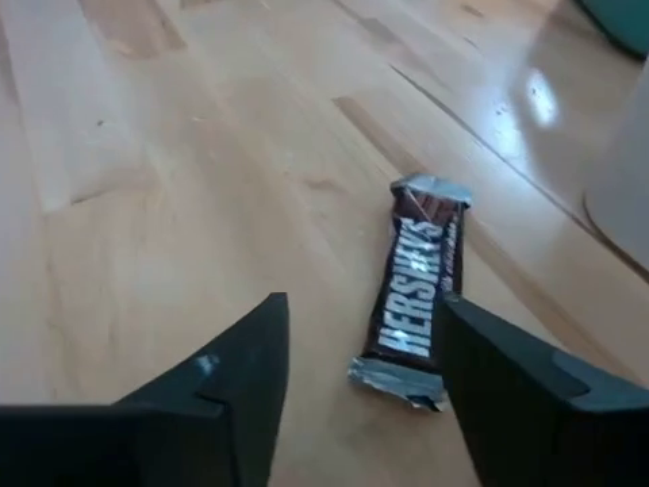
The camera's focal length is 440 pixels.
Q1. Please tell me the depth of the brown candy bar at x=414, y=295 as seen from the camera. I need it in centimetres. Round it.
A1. Approximately 13 centimetres

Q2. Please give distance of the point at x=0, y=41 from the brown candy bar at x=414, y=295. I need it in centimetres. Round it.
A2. Approximately 27 centimetres

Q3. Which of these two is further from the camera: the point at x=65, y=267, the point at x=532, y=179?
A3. The point at x=532, y=179

